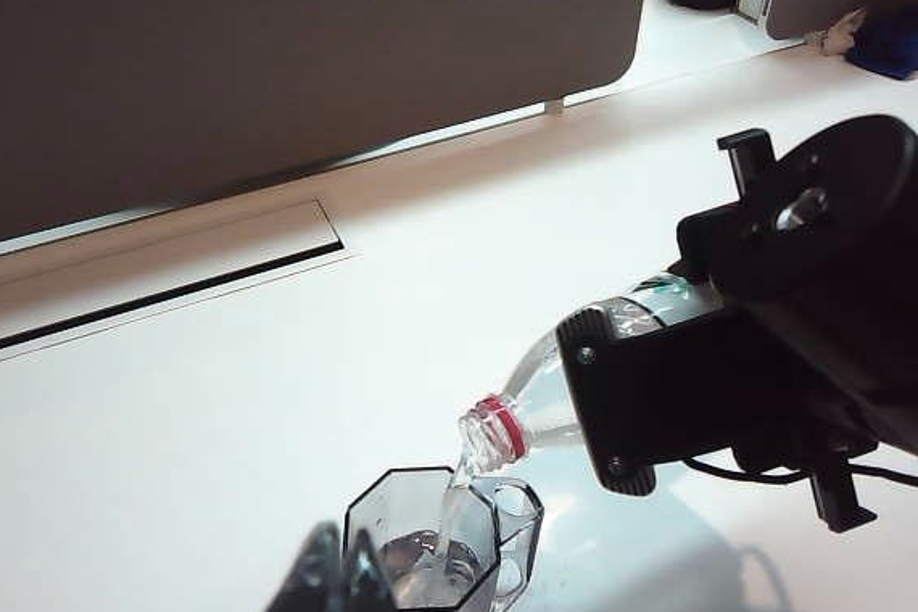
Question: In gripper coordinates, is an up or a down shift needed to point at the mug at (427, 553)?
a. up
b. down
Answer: b.

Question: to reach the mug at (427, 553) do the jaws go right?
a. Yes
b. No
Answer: a.

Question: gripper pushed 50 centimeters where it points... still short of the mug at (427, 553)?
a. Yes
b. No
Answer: b.

